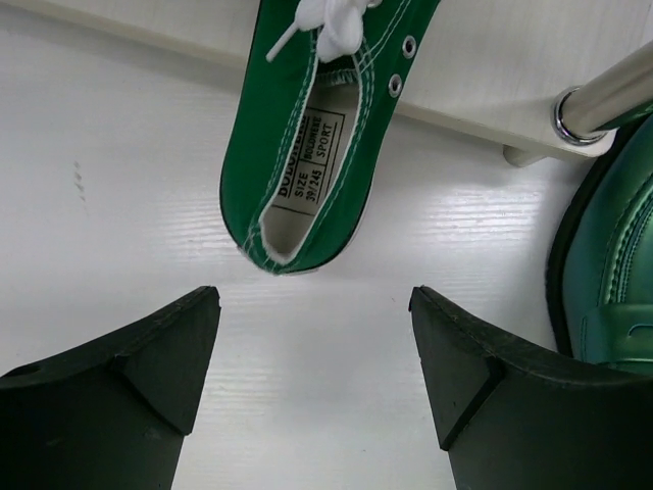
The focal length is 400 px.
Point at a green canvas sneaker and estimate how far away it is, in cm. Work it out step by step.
Pixel: (296, 168)
Edge pixels: (242, 96), (379, 145)
Size in pixels = sqrt((379 - 242)^2 + (145 - 96)^2) = 145 px
Actual size ≈ 5.8 cm
Distance from the camera = focal length * actual size / size in pixels = 400 * 5.8 / 145 = 16.0 cm
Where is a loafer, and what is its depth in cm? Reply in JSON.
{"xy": [599, 275], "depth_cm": 21.6}
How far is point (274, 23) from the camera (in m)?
0.15
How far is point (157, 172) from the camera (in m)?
0.26
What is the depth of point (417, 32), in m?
0.16
